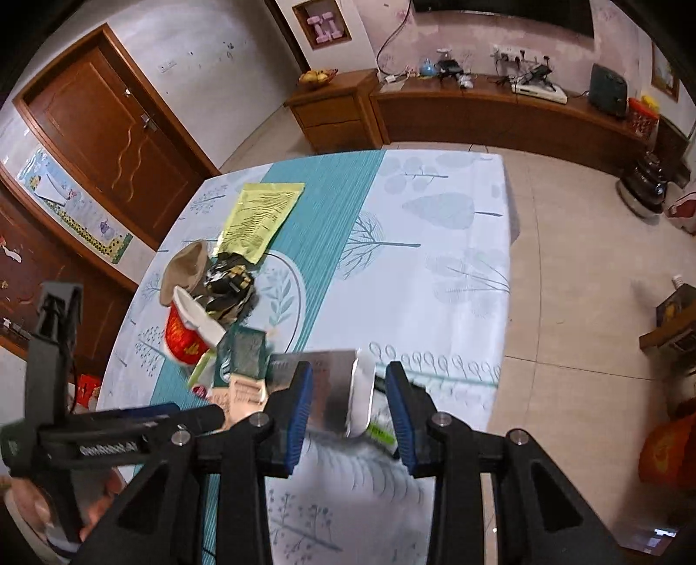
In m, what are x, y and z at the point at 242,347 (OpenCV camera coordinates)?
(-0.096, 0.043, 0.222)

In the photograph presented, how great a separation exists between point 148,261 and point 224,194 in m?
1.678

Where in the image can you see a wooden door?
(118, 131)

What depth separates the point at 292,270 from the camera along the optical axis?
12.25 inches

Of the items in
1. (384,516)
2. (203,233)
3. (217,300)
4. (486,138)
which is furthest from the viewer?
(486,138)

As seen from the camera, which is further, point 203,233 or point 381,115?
point 381,115

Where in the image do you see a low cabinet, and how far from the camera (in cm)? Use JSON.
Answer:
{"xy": [479, 109], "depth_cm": 100.9}

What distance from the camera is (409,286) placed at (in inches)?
9.97

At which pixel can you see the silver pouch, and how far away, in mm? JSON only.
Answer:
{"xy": [335, 391], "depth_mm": 175}

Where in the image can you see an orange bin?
(670, 443)

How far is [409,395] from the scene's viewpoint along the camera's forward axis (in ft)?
0.294

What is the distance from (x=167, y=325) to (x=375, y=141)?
1.525m

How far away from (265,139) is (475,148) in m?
1.905

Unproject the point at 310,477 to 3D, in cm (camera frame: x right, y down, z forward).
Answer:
(-3.4, 16.0, 19.8)

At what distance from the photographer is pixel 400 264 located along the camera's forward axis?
0.267 m

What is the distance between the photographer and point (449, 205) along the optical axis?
0.282 m

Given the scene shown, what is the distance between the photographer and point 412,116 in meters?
1.220

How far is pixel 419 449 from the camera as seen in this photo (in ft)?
0.218

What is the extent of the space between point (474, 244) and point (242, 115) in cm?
277.0

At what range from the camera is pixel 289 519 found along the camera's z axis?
0.182 meters

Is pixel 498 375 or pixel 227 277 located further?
pixel 227 277
